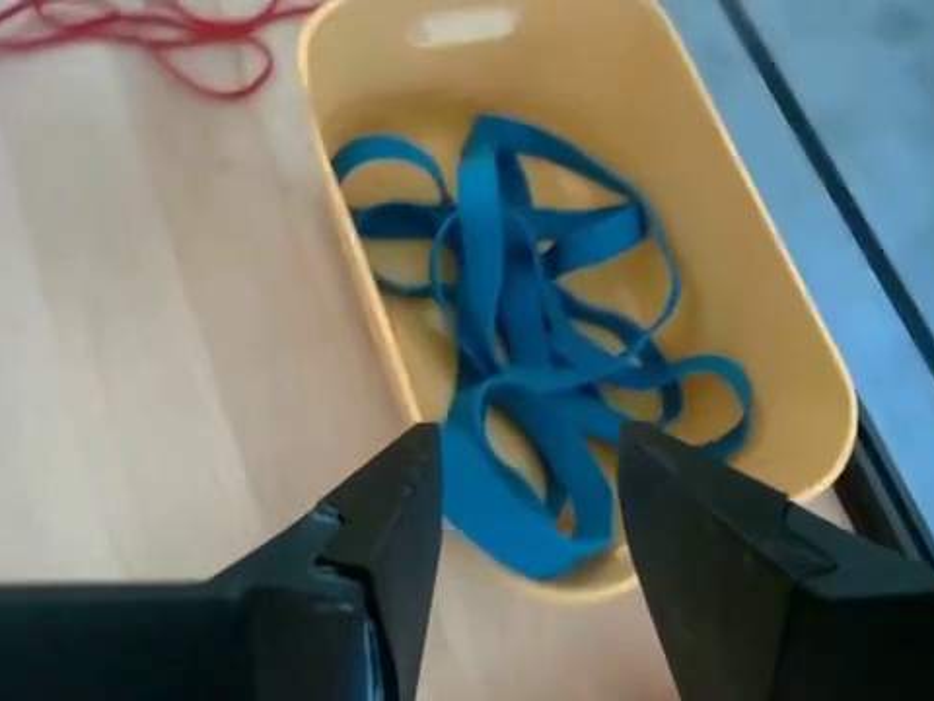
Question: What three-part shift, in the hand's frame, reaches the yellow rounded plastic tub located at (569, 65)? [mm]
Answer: Right 34mm; up 73mm; forward 190mm.

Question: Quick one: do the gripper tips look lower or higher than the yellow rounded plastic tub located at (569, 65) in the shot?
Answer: Lower.

